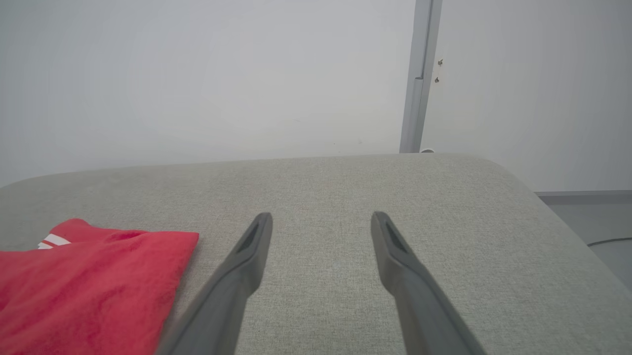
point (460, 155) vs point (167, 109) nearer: point (460, 155)
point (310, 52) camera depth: 54.1 cm
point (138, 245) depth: 24.1 cm
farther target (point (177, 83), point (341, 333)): point (177, 83)
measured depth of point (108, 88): 58.4 cm
